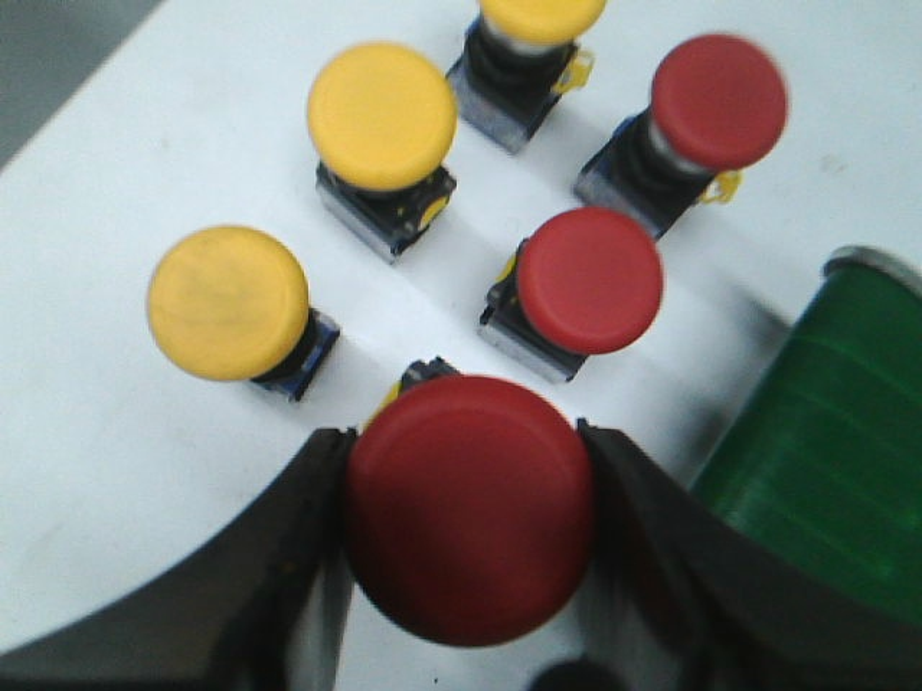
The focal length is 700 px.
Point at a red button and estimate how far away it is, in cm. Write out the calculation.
Position in the image: (468, 475)
Edge pixels: (469, 376), (469, 645)
Apparent size = 645 − 376 = 269 px
True size ≈ 3.9 cm
Depth = focal length × true size / apparent size = 700 × 3.9 / 269 = 10.1 cm
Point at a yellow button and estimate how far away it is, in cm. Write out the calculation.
Position in the image: (228, 288)
Edge pixels: (149, 303), (307, 303)
Apparent size = 307 − 149 = 158 px
True size ≈ 3.7 cm
Depth = focal length × true size / apparent size = 700 × 3.7 / 158 = 16.4 cm
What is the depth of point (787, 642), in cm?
6.1
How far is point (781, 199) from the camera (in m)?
0.272
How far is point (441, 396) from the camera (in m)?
0.110
